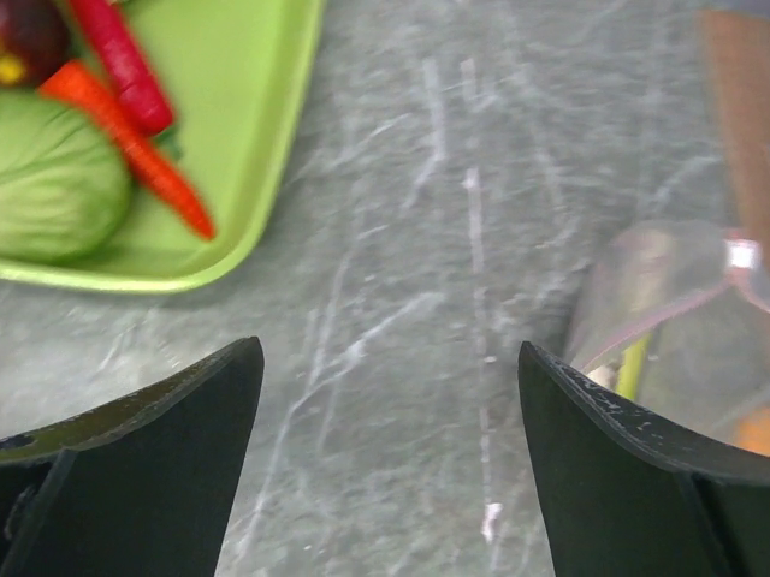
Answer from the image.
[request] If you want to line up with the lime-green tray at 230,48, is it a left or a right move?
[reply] Left
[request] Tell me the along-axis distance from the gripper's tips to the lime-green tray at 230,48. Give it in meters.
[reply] 0.333 meters
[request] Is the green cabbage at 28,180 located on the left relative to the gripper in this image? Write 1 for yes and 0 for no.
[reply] 1
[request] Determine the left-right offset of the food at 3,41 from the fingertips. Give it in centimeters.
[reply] Left 24.3 centimeters
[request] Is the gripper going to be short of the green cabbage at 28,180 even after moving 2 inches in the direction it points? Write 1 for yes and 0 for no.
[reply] 1
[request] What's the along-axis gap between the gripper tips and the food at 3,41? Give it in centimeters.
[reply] 23.1 centimeters
